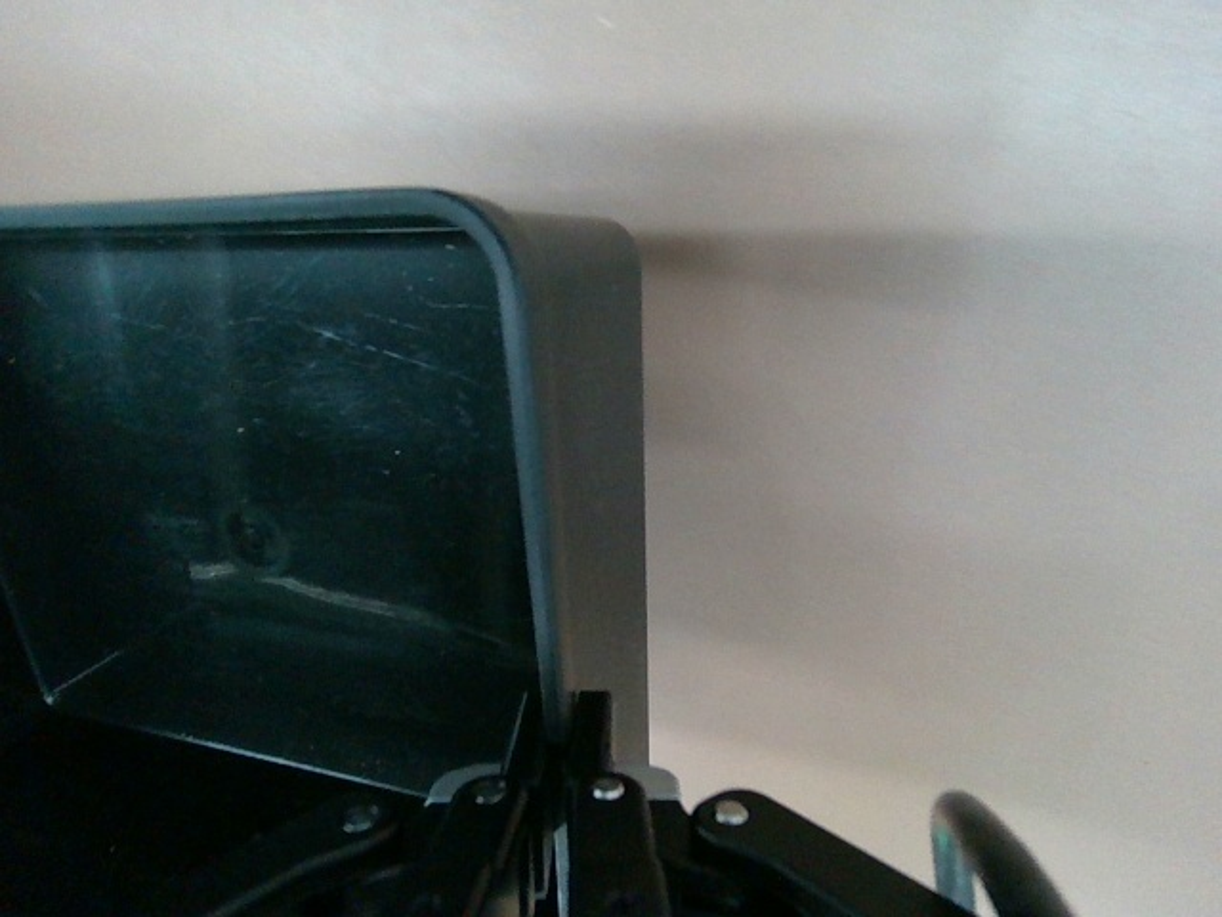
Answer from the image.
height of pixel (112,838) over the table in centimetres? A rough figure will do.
21cm.
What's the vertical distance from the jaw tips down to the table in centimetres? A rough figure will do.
20cm.
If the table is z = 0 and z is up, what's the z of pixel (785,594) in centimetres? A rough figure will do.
0cm.
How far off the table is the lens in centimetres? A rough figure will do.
31cm.
